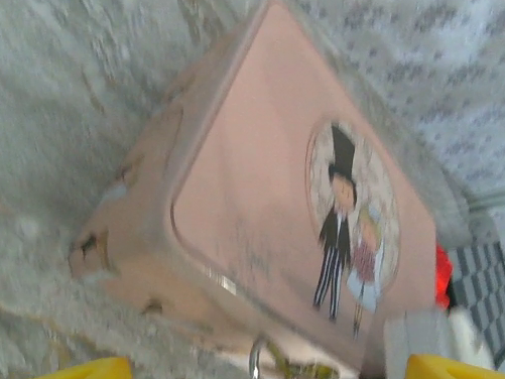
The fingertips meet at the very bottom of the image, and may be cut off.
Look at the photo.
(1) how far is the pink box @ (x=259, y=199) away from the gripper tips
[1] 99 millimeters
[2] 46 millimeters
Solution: [1]
